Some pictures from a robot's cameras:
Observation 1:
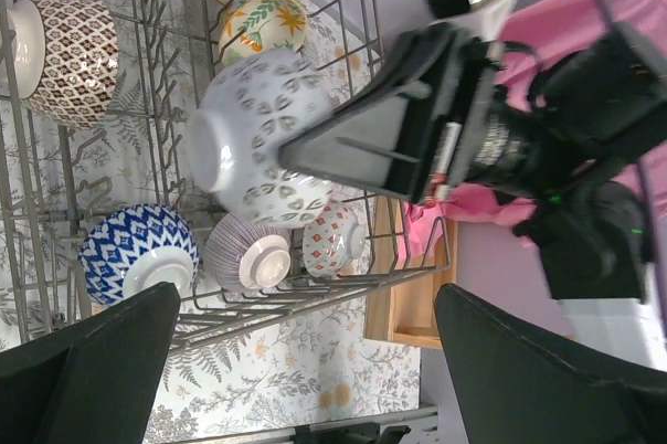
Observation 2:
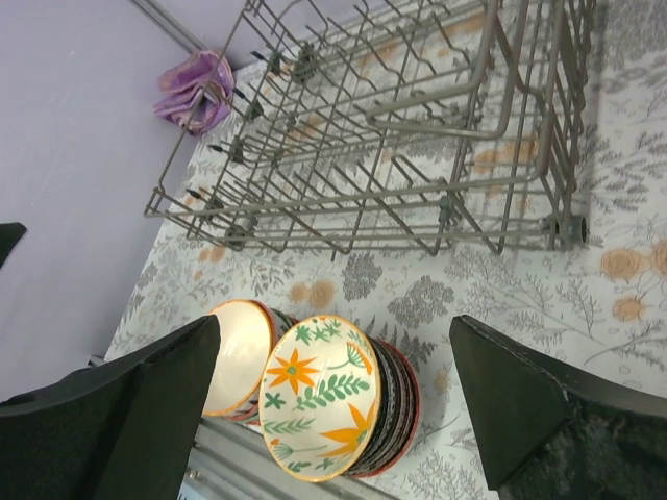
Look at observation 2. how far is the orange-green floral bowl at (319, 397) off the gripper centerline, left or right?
1.6cm left

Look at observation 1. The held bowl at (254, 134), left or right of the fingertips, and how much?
3.0cm left

